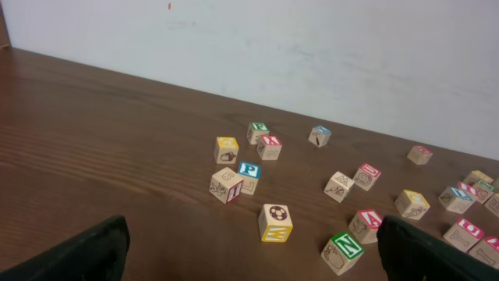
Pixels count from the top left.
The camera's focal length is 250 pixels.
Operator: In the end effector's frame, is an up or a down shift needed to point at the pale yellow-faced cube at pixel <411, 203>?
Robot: For pointing at the pale yellow-faced cube at pixel <411, 203>, the required vertical shift in the gripper's frame is down.
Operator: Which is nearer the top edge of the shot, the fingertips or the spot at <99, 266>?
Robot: The fingertips are nearer the top of the shot than the spot at <99, 266>.
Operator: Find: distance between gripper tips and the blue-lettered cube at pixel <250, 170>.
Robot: The distance separating the blue-lettered cube at pixel <250, 170> from the fingertips is 24.9 centimeters.
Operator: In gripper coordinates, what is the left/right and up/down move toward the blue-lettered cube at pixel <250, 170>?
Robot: The sideways and vertical offset from the gripper's axis to the blue-lettered cube at pixel <250, 170> is 0.1 centimeters left and 11.5 centimeters down.
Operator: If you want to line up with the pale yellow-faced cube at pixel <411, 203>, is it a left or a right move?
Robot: Compared with the jaws, the pale yellow-faced cube at pixel <411, 203> is off to the right.
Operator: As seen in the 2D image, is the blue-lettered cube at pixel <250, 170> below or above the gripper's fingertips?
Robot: The blue-lettered cube at pixel <250, 170> appears above the gripper's fingertips in the 2D image.
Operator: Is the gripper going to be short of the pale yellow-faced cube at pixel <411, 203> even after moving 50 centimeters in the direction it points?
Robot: No
